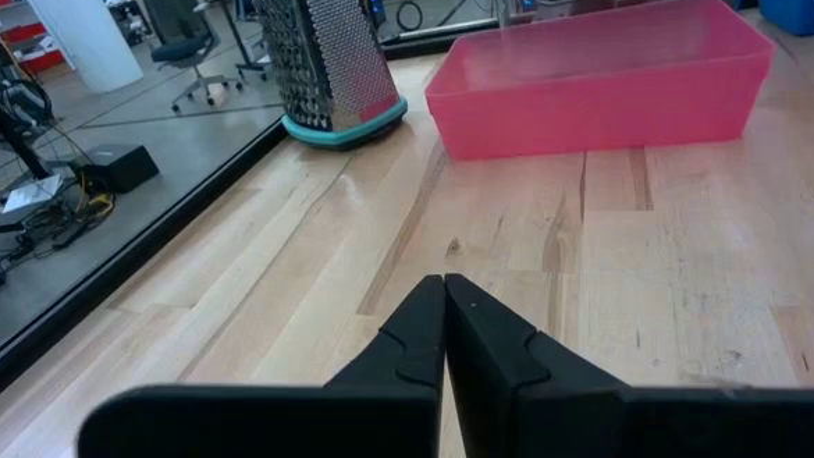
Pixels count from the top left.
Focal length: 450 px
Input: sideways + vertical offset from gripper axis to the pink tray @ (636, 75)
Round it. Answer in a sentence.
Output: In the gripper's own frame, pointing the fingers straight at the pink tray @ (636, 75) calls for a shift of 0.16 meters right and 0.04 meters up.
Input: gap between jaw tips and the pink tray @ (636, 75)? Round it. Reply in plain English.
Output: Straight-line range from the fingertips to the pink tray @ (636, 75): 0.29 meters.
